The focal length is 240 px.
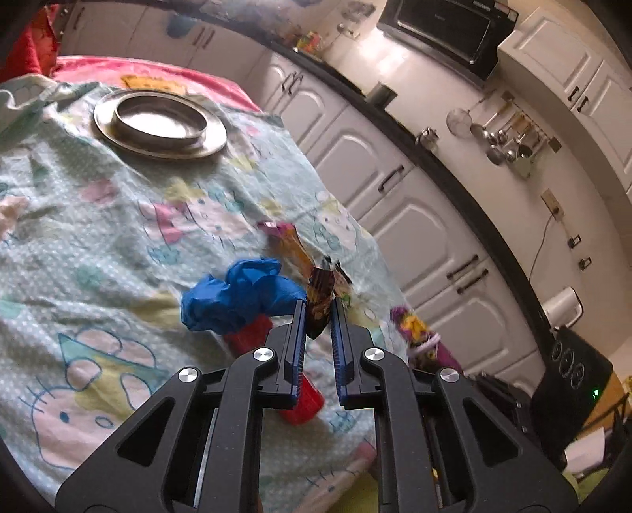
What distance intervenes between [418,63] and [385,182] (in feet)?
3.510

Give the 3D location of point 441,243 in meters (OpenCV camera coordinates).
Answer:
(0.419, -0.026, 0.733)

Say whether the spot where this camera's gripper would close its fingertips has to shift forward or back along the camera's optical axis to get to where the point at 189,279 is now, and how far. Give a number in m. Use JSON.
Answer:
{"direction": "forward", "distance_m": 0.038}

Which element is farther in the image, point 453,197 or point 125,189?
point 453,197

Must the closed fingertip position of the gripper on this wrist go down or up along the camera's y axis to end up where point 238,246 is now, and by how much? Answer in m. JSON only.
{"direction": "up", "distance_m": 0.039}

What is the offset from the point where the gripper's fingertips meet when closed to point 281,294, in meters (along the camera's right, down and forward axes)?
(-0.018, -0.011, 0.001)

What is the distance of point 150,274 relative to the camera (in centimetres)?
14.4

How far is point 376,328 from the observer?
0.280m

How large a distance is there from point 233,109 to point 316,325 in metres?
0.445

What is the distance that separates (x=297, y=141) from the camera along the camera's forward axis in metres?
1.067

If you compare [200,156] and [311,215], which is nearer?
[200,156]

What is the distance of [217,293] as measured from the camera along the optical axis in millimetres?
126

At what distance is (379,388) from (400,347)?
0.254 metres

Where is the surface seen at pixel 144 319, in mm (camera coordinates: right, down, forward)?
(-112, 45, 126)

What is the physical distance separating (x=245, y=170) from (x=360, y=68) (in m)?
1.644

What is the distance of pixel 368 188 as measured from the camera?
0.878 metres

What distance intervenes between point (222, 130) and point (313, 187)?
176mm

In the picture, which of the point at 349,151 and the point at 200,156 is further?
the point at 349,151

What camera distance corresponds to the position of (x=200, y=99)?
324mm

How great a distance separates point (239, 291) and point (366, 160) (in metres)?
0.859

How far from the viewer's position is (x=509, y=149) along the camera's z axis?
2.886 ft

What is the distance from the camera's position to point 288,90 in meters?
1.061

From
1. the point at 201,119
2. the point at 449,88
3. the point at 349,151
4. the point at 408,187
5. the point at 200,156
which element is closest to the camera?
the point at 200,156

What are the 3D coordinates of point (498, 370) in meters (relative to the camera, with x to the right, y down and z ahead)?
(0.655, 0.429, 0.609)

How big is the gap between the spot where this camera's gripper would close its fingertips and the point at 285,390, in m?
0.066

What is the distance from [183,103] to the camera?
27.5 cm

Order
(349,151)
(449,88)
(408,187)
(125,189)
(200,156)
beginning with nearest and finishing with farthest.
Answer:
(125,189) < (200,156) < (408,187) < (349,151) < (449,88)
